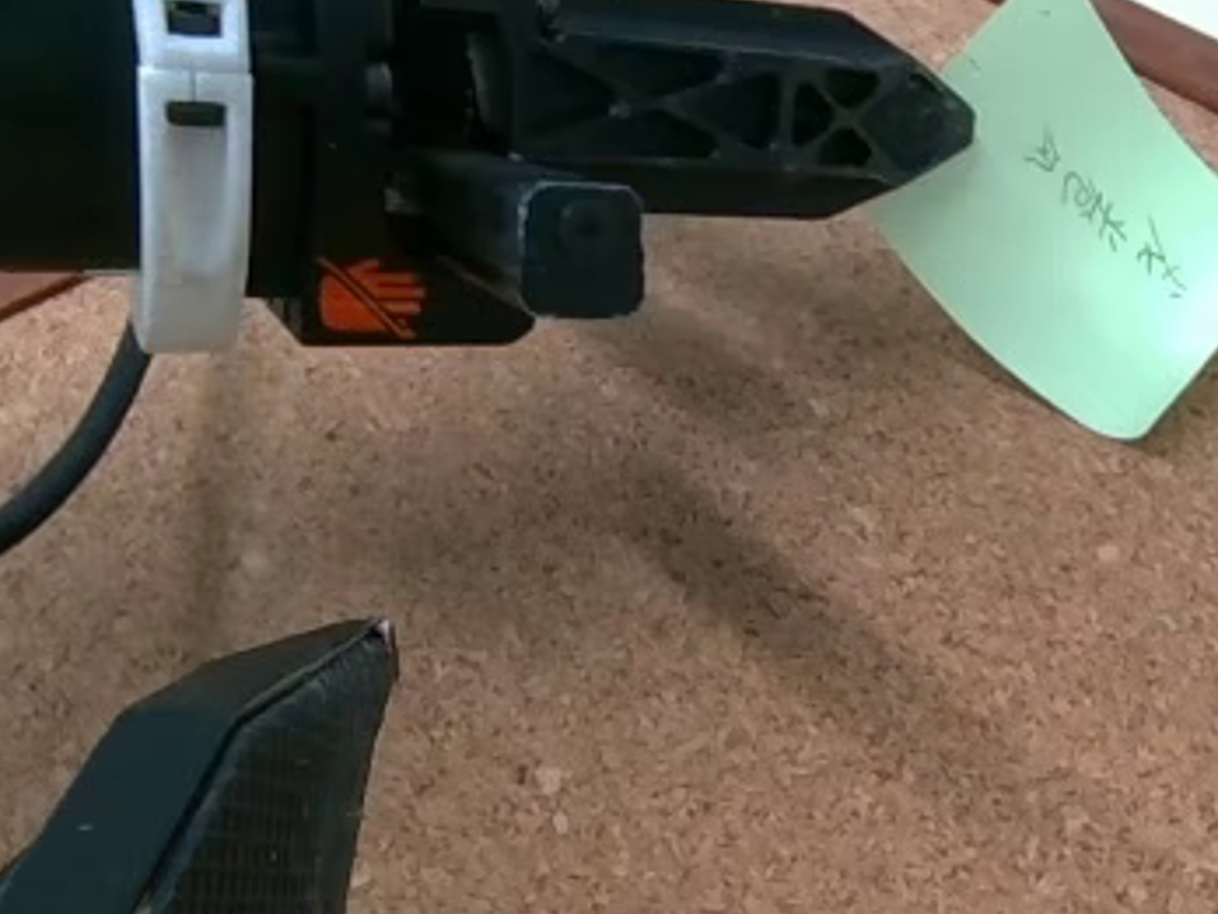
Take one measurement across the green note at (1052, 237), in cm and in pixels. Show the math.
Actual size: about 4.8 cm
Edges: (962, 329), (1167, 123)
Apparent size = sqrt((1167 - 962)^2 + (329 - 123)^2) = 291 px
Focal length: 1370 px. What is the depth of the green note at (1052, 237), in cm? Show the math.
Depth = focal length * actual size / apparent size = 1370 * 4.8 / 291 = 22.6 cm
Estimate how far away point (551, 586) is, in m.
0.206
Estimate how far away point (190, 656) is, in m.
0.205
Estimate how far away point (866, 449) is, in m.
0.217
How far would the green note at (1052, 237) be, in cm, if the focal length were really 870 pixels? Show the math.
Depth = focal length * actual size / apparent size = 870 * 4.8 / 291 = 14.4 cm
